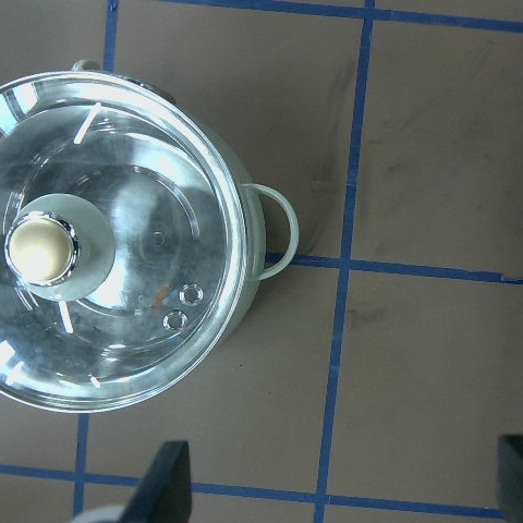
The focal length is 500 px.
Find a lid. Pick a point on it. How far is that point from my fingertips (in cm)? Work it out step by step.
Where the fingertips would meet: pixel (340, 447), depth ≈ 16.0 cm
Lid: pixel (99, 239), depth ≈ 32.0 cm
Forward = object depth − fingertip depth = 32.0 − 16.0 = 16.0 cm
Right of the fingertips ≈ -14.2 cm
Down from the fingertips ≈ -7.2 cm
Straight-line distance = √(forward² + right² + down²) = √(16.0² + (-14.2)² + (-7.2)²) = 22.6 cm
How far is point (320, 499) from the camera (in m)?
0.503
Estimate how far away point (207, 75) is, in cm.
47.6
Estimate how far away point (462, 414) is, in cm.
49.5
